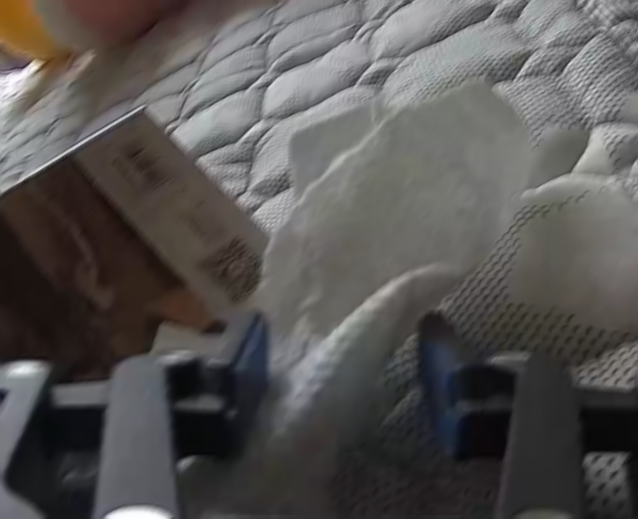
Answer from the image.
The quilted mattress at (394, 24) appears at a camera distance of 363 millimeters.
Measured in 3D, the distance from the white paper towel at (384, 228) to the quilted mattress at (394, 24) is 253 millimeters.
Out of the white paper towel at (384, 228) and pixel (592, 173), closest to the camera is the white paper towel at (384, 228).
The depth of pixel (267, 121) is 362 millimeters.
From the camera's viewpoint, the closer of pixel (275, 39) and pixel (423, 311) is pixel (423, 311).
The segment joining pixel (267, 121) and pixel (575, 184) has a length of 208 millimeters.
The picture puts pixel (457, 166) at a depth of 152 millimeters.
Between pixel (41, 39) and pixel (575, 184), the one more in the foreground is pixel (575, 184).
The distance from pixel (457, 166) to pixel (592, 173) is 65 millimeters.
